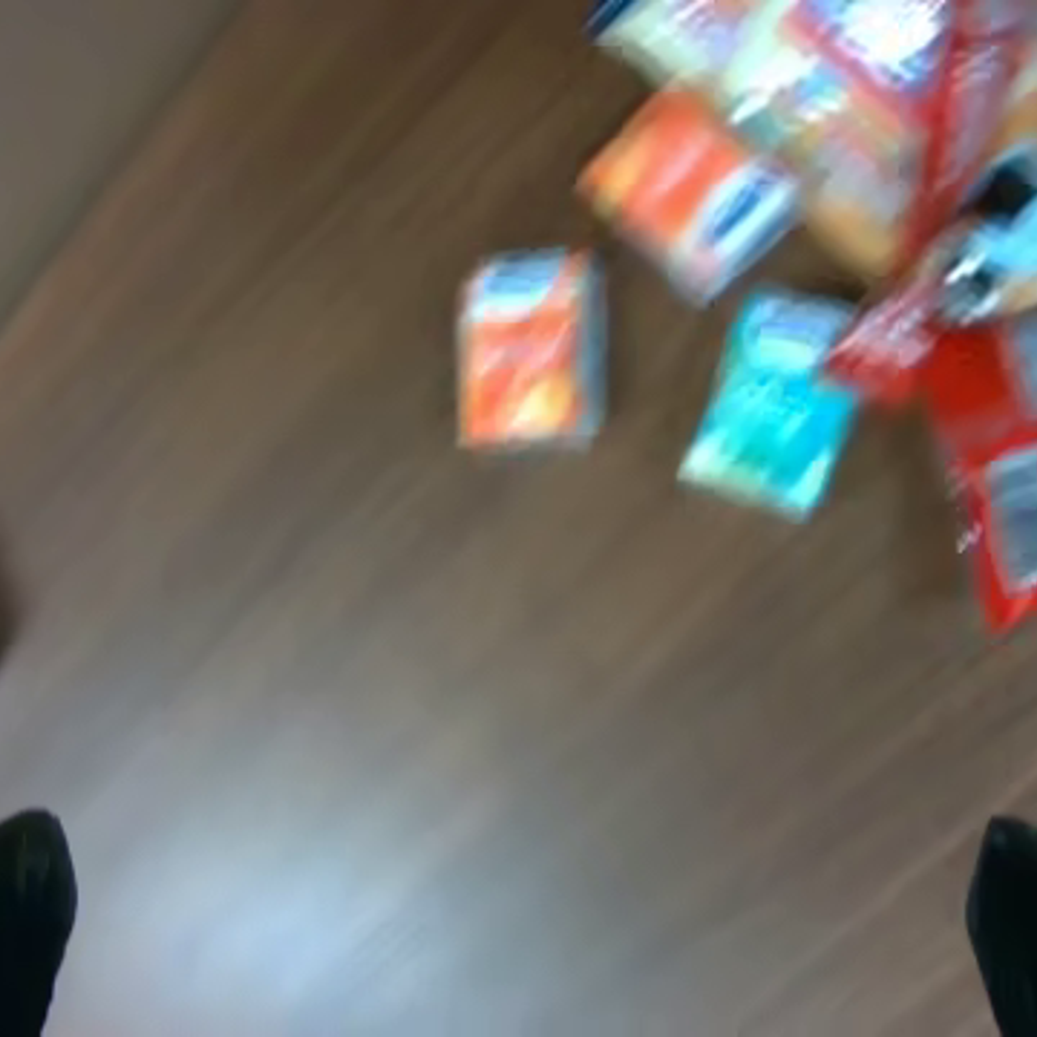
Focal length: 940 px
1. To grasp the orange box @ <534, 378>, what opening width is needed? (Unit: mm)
60 mm
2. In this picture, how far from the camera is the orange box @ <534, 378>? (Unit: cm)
38.3 cm
